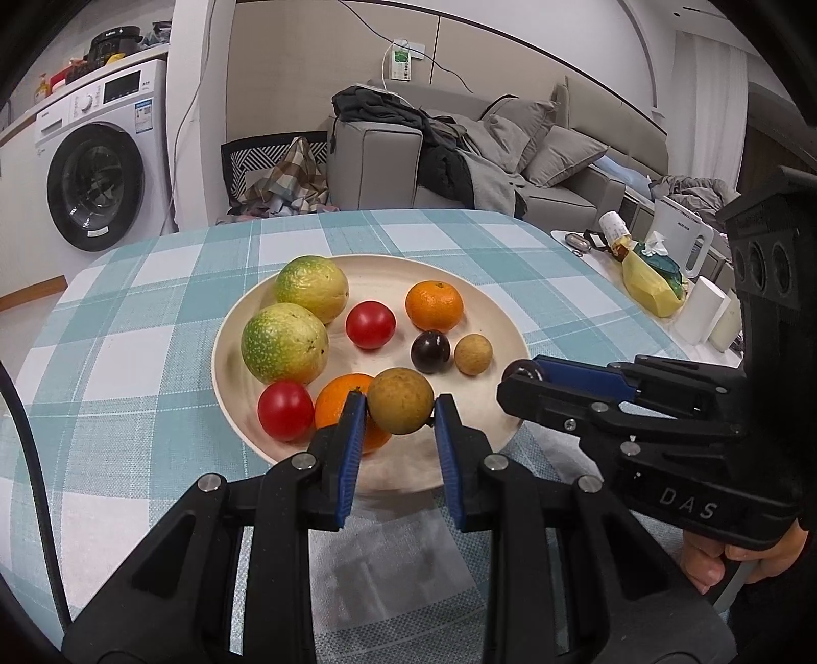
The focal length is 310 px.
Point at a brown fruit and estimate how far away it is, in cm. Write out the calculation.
Pixel: (398, 397)
Endpoints: (400, 368), (400, 434)
Span in pixels = 434 - 368 = 66 px
Physical span: about 2.8 cm
Distance = focal length * physical span / span in pixels = 310 * 2.8 / 66 = 13.2 cm
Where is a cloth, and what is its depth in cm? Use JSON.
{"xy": [143, 441], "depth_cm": 15.0}
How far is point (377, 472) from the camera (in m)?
0.166
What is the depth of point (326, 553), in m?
0.128
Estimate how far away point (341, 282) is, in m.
0.241
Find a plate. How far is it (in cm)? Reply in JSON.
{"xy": [407, 464], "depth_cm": 17.3}
